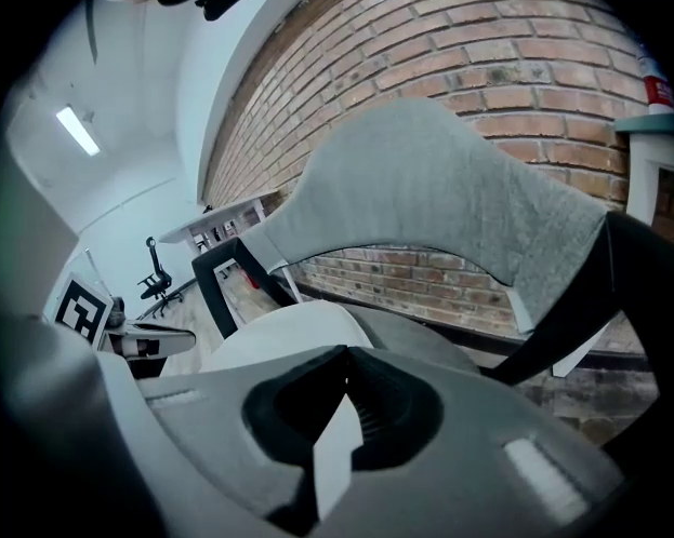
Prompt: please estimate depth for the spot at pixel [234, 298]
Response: In camera coordinates, the spot at pixel [234, 298] has a depth of 165.6 centimeters.

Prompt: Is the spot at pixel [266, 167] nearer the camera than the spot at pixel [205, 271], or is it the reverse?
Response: Of the two, the spot at pixel [266, 167] and the spot at pixel [205, 271], the one nearest the camera is the spot at pixel [205, 271].

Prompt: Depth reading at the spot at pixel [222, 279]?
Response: The distance from the camera to the spot at pixel [222, 279] is 228.4 centimeters.

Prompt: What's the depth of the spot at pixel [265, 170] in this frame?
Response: The range from the camera to the spot at pixel [265, 170] is 78.2 centimeters.

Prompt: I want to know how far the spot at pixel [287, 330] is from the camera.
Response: In this image, the depth of the spot at pixel [287, 330] is roughly 26.9 centimeters.

